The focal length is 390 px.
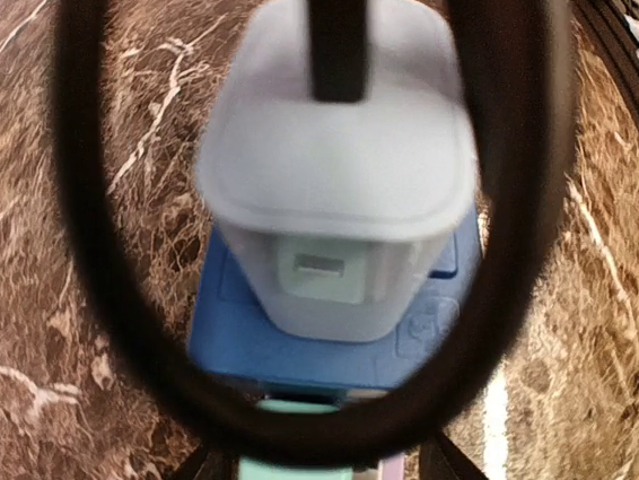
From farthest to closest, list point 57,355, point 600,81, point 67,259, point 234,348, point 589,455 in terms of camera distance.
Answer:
point 600,81
point 67,259
point 57,355
point 589,455
point 234,348

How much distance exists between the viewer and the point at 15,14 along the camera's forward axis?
305 millimetres

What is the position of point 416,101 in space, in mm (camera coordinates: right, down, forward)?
(11, -15, 40)

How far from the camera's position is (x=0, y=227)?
0.19 m

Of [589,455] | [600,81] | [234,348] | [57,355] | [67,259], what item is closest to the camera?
[234,348]

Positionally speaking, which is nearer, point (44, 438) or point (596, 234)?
point (44, 438)

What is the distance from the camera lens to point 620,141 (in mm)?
206

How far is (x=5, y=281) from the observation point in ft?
0.56

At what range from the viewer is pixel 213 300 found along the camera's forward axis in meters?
0.07

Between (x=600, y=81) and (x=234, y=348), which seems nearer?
(x=234, y=348)

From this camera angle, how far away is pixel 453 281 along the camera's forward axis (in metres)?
0.07

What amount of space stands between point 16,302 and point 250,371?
0.19 m

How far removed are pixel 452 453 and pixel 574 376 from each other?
0.12 m

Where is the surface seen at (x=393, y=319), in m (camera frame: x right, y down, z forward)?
(0.012, 0.013, 0.060)

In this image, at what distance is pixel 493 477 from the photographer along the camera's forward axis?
0.438 ft

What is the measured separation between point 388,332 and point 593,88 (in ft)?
0.93

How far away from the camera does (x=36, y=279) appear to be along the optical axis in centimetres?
17.3

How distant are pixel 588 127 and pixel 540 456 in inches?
8.09

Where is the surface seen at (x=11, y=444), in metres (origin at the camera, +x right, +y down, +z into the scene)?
(-0.159, 0.105, 0.136)

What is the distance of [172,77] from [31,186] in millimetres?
117

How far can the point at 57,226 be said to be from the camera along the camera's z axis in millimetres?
185

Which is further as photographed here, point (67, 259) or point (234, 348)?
point (67, 259)

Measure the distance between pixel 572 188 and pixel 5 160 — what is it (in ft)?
1.22
